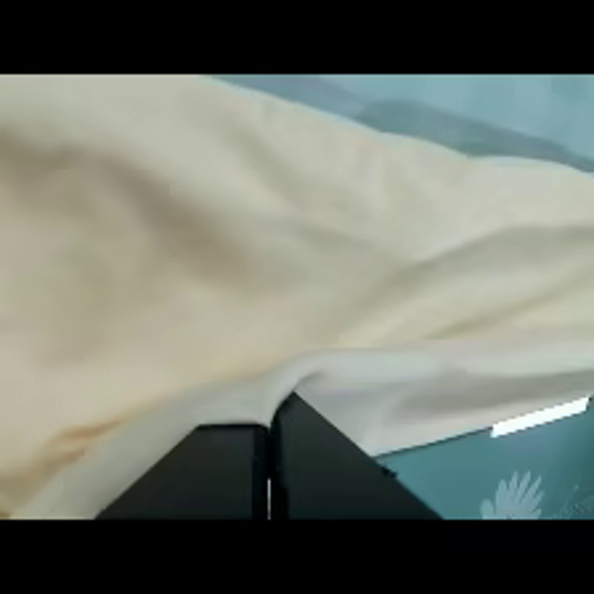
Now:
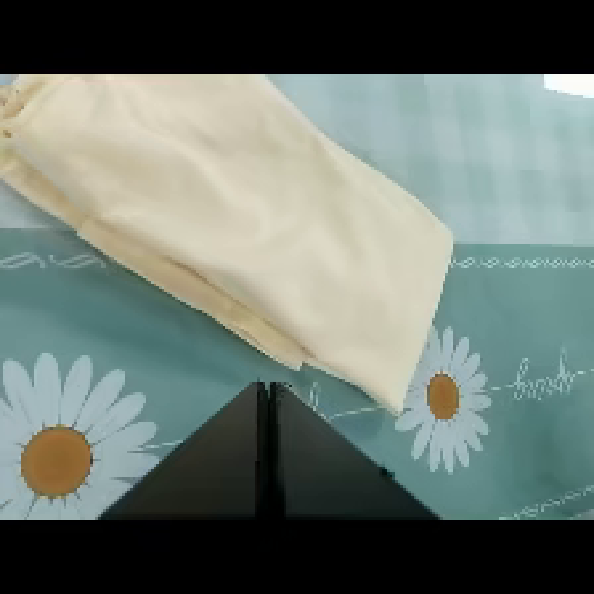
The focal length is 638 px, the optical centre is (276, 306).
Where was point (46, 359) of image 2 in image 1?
out of view
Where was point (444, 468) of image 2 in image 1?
out of view
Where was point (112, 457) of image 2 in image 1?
out of view
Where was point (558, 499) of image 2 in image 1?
out of view
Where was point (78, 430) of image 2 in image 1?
out of view
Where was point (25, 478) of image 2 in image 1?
out of view
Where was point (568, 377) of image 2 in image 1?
out of view
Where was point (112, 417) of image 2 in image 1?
out of view
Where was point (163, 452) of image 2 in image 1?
out of view
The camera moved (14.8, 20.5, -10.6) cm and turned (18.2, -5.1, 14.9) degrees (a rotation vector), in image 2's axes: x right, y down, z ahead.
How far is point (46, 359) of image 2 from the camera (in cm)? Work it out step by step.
In image 1: out of view, so can't triangulate
Estimated depth ≈ 34.9 cm
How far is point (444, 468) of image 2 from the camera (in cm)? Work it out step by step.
In image 1: out of view, so can't triangulate
Estimated depth ≈ 50.8 cm
